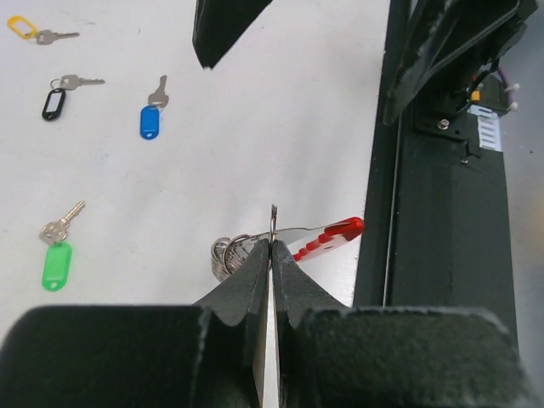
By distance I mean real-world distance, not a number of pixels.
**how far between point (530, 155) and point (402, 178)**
approx. 18.0cm

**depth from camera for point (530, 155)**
approx. 42.0cm

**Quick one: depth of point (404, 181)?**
approx. 39.2cm

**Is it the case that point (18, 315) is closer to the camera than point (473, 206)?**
yes

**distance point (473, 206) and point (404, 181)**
approx. 8.3cm

